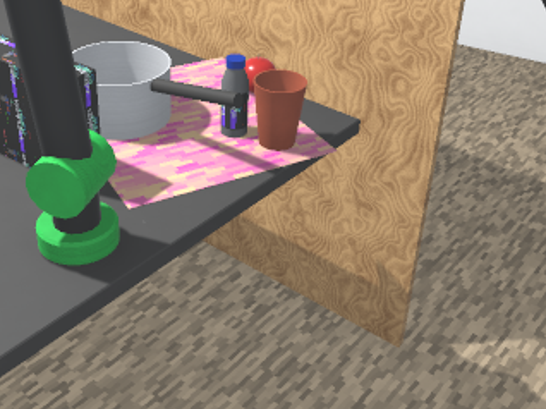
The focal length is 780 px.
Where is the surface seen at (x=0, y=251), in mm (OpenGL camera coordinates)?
(-341, -59, -984)

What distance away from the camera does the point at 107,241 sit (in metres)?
0.97

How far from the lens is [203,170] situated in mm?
1157

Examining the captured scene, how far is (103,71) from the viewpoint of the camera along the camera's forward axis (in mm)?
1317

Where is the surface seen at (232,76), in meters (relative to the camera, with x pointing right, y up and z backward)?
(-0.062, 0.195, -1.185)

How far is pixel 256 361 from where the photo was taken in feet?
6.18

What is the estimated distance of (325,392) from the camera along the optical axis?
1.82 m

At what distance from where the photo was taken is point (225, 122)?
1.23 m

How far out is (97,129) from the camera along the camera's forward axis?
110.1cm

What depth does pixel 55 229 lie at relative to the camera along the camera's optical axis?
96.9cm

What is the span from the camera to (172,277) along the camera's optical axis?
6.948 ft

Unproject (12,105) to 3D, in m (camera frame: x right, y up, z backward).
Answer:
(-0.367, 0.139, -1.094)
